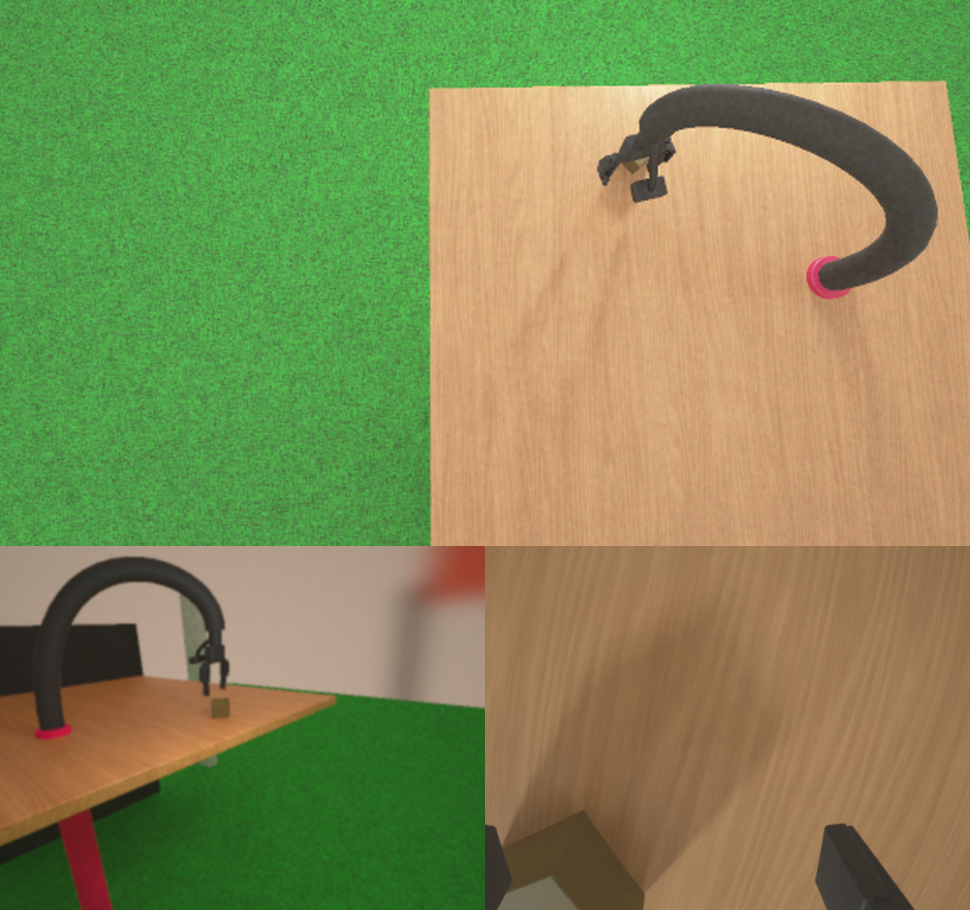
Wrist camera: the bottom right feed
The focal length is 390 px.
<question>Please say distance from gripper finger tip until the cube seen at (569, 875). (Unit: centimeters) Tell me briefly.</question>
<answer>It's 4.4 cm.</answer>
